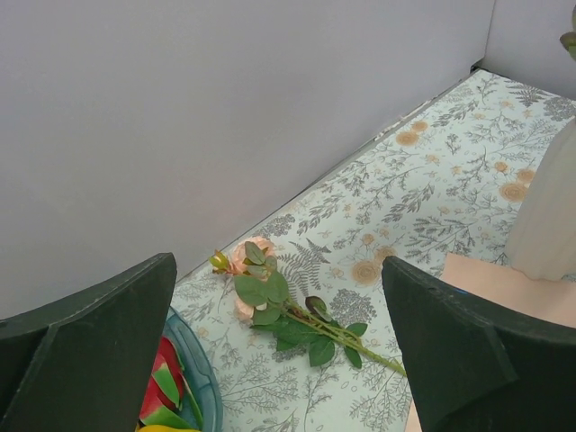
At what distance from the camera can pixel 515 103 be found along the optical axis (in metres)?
0.646

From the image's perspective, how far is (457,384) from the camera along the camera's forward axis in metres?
0.086

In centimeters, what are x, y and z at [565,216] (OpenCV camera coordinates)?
(29.6, -0.3, 36.2)

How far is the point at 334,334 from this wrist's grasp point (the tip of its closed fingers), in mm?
337

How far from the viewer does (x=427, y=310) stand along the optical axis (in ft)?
0.342

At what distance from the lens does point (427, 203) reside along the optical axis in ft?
1.821

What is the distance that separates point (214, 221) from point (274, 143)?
0.158 m

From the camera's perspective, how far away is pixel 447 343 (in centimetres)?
9.2

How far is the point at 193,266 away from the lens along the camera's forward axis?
0.593 metres

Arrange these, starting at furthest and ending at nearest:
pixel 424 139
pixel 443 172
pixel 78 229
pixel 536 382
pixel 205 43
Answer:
pixel 424 139 → pixel 443 172 → pixel 78 229 → pixel 205 43 → pixel 536 382

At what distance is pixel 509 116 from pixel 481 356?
699 mm

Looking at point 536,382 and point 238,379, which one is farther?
point 238,379

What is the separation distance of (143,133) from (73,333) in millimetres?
393

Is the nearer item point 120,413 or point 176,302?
point 120,413

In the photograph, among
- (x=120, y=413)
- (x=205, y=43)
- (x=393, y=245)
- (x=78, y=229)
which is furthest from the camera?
(x=393, y=245)

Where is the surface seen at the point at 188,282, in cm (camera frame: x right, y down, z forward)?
(-14.9, 10.1, 56.8)

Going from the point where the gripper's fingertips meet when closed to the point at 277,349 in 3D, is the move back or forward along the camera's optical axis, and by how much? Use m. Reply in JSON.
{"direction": "forward", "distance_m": 0.288}

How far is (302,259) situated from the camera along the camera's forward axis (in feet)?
1.788

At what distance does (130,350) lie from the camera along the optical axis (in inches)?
4.17

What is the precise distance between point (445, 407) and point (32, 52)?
416 millimetres

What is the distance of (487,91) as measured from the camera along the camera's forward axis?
68.4cm

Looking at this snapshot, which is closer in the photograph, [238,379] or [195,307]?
[238,379]

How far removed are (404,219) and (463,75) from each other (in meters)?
0.418

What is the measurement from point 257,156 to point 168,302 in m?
0.428

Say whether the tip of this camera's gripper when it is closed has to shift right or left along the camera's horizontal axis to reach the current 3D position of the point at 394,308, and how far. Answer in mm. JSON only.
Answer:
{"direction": "right", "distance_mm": 45}

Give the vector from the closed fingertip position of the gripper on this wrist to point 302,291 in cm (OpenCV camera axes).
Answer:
(3.3, 8.6, 36.3)

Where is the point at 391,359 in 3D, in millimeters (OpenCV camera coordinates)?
(135, 171, 428)
